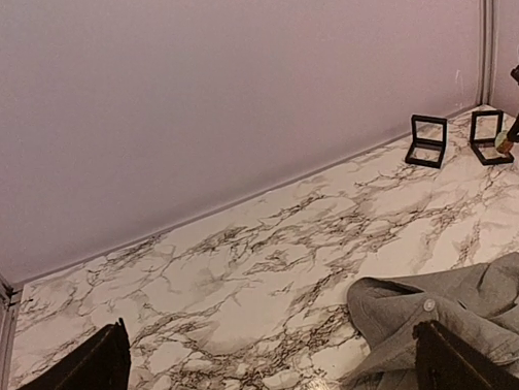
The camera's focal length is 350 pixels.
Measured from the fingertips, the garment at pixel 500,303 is 37.0 centimetres away.
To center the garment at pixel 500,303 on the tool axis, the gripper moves 27.0 centimetres right and 19.3 centimetres down.
